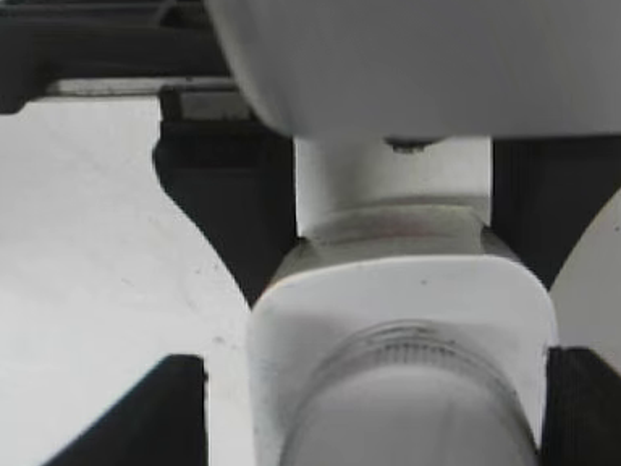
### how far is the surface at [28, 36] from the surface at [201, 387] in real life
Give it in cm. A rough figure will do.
8 cm

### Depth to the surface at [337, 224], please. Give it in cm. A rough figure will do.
19 cm

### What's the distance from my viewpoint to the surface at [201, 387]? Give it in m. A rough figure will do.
0.12 m

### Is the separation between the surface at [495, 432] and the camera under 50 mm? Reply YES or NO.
NO

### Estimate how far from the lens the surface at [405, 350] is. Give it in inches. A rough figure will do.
5 in

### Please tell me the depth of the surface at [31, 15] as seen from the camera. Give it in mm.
160 mm

